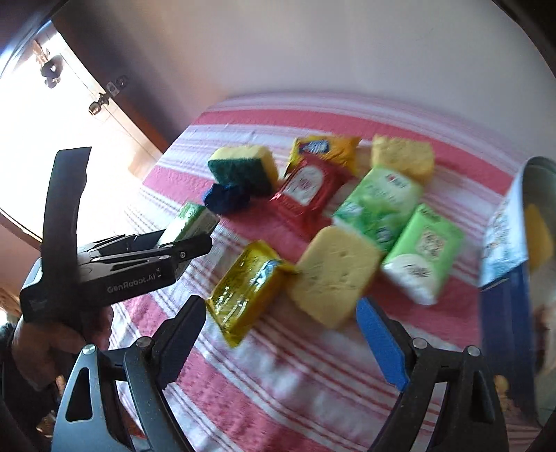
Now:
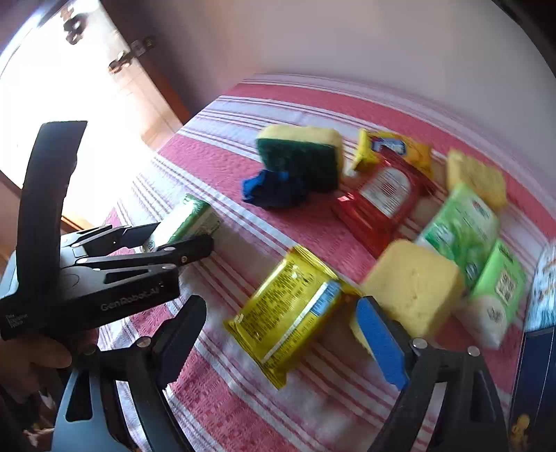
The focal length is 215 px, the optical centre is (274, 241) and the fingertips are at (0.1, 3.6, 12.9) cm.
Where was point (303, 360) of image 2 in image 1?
[254, 327]
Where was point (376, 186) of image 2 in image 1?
[295, 183]
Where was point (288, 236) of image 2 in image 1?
[238, 234]
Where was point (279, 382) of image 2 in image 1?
[232, 341]
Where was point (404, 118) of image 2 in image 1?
[338, 118]
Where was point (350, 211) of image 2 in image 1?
[279, 206]
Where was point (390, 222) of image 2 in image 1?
[308, 209]
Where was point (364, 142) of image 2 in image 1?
[294, 148]
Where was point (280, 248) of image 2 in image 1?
[233, 244]
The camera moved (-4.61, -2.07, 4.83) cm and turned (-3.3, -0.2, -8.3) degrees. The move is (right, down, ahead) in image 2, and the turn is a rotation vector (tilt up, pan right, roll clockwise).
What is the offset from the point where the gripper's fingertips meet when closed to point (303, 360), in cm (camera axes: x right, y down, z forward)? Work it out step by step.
Match in image 1: (254, 327)
Lens distortion: too large to triangulate
Depth ≈ 12.9 cm
Right of the camera ≈ 2.0 cm
Down from the camera ≈ 8.1 cm
From the fingertips = (right, down, depth) − fingertips = (2.0, 8.1, 12.9) − (0.1, 3.6, 12.9) = (1.9, 4.5, 0.0) cm
Would closing now pinch that exact spot? no
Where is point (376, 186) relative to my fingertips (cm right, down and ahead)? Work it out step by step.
Match in image 1: (295, 183)
Lens distortion: too large to triangulate
Depth ≈ 14.2 cm
Right of the camera ≈ 7.6 cm
Down from the camera ≈ -4.1 cm
From the fingertips = (right, down, depth) − fingertips = (7.6, -4.1, 14.2) − (0.1, 3.6, 12.9) = (7.5, -7.7, 1.3) cm
Would closing now pinch that exact spot? no
